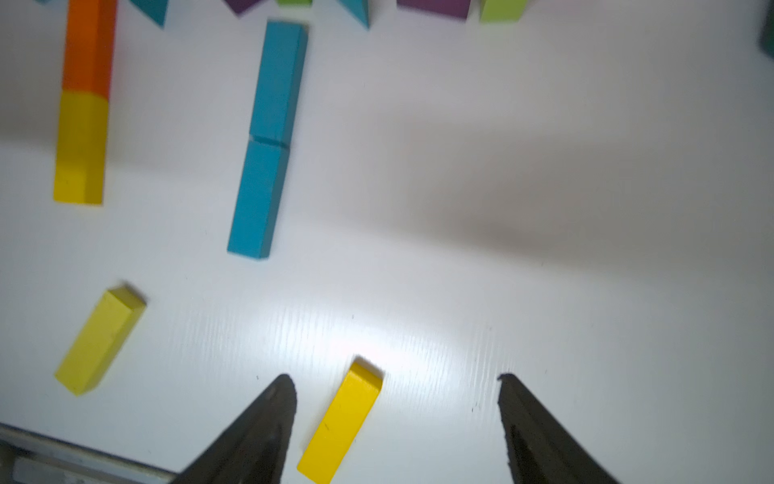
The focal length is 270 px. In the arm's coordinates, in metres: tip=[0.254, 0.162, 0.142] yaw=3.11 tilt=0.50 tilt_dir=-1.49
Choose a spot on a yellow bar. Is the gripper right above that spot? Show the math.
Yellow bar: at (358, 390)
Where the gripper would land: (403, 307)
Gap right in the picture ≈ -0.036 m
Gap up in the picture ≈ -0.060 m
Picture right, in the arm's axes = (cos(yaw), sin(yaw)) = (cos(3.11), sin(3.11)) = (-1.000, 0.032)
Picture up, in the arm's axes = (-sin(yaw), cos(yaw)) = (-0.032, -1.000)
Move = gap right × picture right + gap up × picture up = -0.036 × (-1.000, 0.032) + (-0.060) × (-0.032, -1.000) = (0.038, 0.059) m
Target = tip + move = (0.254, 0.162) + (0.038, 0.059) = (0.292, 0.221) m
Length of the move = √(0.038² + 0.059²) = 0.070 m
Lined up (within 0.02 m)? 0.070 ≥ 0.02, so no
